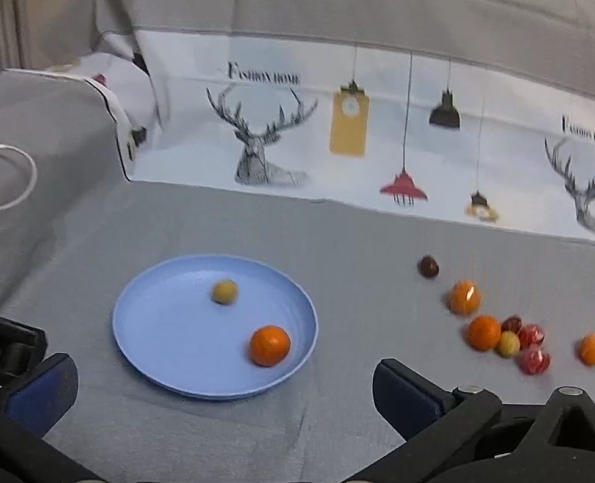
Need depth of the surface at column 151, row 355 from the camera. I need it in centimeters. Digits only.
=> 39.8
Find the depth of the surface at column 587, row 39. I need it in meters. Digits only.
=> 0.658
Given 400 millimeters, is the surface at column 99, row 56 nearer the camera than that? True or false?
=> false
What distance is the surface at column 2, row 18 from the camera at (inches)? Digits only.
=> 32.8
